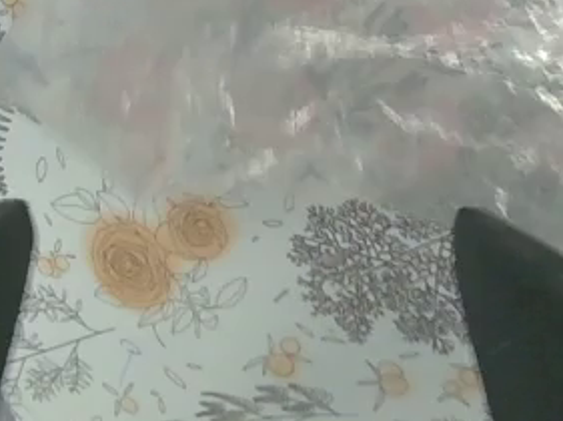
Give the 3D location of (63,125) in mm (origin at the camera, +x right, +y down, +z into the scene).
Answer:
(-93, -36, 329)

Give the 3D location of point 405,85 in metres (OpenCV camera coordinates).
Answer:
(0.042, -0.043, 0.267)

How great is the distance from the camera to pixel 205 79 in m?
0.294

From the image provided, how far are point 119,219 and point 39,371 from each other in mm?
110

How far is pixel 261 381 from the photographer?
0.344 metres

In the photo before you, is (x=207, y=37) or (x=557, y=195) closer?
(x=557, y=195)

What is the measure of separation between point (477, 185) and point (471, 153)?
12mm

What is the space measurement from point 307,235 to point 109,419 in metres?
0.157

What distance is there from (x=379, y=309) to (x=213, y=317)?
0.075 m

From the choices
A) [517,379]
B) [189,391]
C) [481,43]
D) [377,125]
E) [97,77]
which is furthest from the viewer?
[189,391]

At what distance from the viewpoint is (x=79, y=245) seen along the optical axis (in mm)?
352

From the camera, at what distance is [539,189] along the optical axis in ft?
0.870

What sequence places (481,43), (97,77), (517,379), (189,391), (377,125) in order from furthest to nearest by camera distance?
(189,391) → (97,77) → (377,125) → (481,43) → (517,379)

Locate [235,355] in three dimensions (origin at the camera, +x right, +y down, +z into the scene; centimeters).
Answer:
(-2.0, 6.1, 34.4)

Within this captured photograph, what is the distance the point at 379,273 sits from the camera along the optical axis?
301 millimetres

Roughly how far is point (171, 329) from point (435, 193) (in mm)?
138

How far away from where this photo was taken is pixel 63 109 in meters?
0.325

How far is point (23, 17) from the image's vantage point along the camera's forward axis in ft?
1.031

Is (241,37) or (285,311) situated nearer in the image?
(241,37)

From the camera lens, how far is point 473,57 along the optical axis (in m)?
0.255

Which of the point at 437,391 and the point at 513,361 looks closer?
the point at 513,361

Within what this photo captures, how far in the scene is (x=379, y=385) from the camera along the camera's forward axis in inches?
12.66

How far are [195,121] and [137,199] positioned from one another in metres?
0.048
